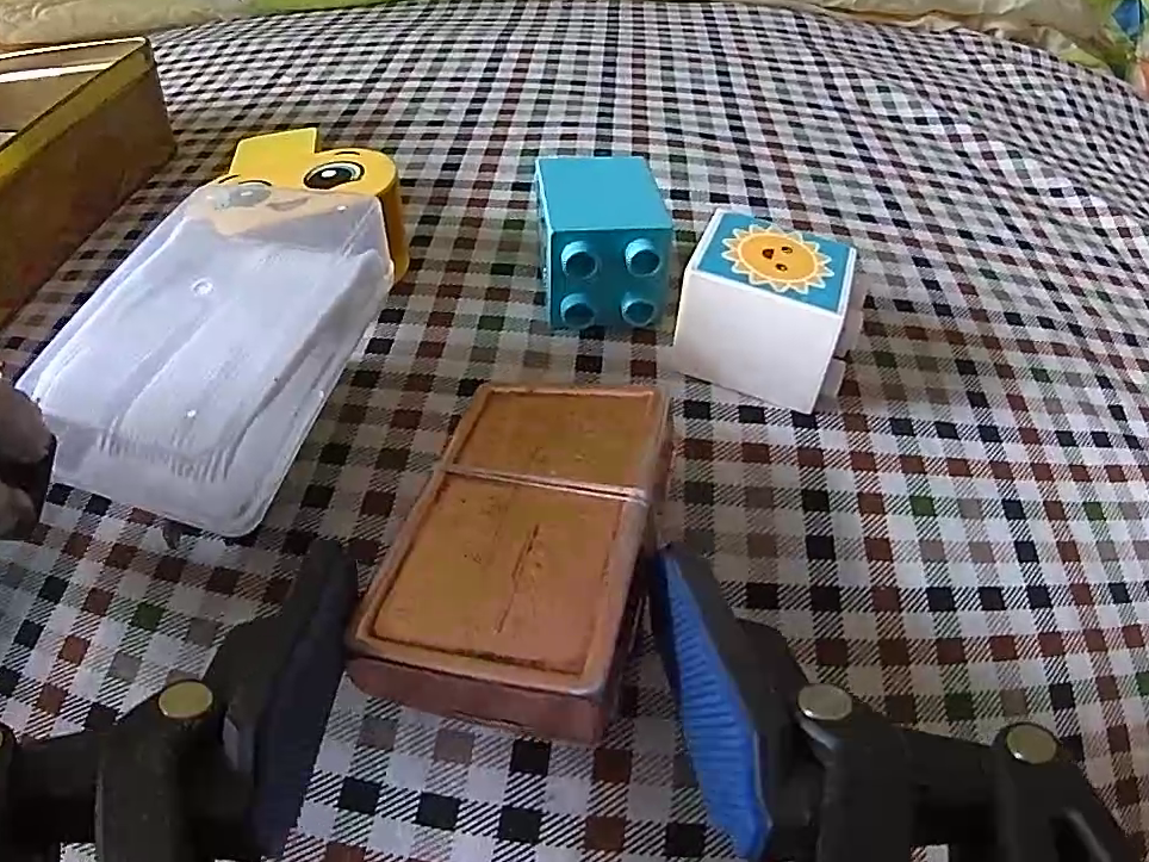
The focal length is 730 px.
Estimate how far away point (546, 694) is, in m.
0.097
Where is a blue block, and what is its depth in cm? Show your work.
Position in the image: (607, 229)
Endpoints: (541, 244), (672, 239)
Span in the image = sqrt((672 - 541)^2 + (244 - 239)^2) = 131 px
Actual span: about 3.2 cm
Depth = focal length * actual span / span in the image = 730 * 3.2 / 131 = 17.8 cm
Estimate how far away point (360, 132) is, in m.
0.287
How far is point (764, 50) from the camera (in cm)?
34.2
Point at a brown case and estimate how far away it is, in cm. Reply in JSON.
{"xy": [501, 605], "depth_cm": 11.0}
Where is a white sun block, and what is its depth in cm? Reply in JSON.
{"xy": [772, 298], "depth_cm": 15.3}
